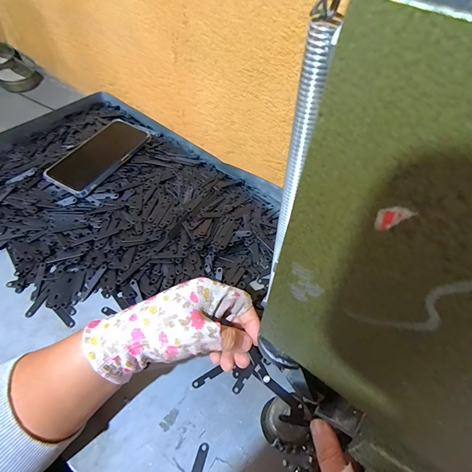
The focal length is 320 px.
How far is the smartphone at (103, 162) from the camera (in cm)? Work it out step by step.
Opposite edges: (60, 187), (140, 128)
Actual size parallel to the image plane ~ 15.9 cm
Apparent size = sqrt((140 - 60)**2 + (187 - 128)**2) = 99 px
Depth = focal length * actual size / apparent size = 320 * 15.9 / 99 = 51.4 cm
